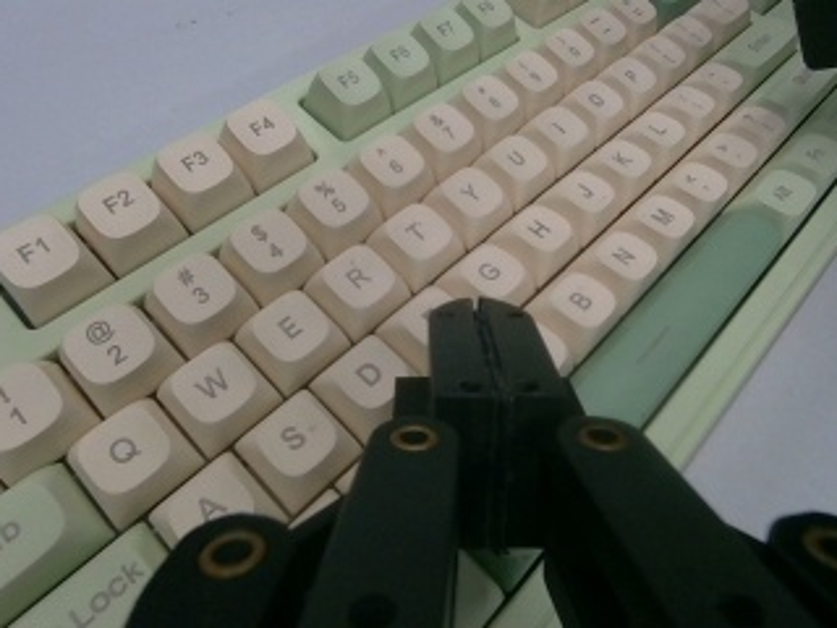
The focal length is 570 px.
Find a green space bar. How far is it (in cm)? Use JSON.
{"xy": [626, 380], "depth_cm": 12.1}
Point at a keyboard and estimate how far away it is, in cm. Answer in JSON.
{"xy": [595, 163], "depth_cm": 15.5}
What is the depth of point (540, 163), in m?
0.151
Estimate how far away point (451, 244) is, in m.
0.135
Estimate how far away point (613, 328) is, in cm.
13.3
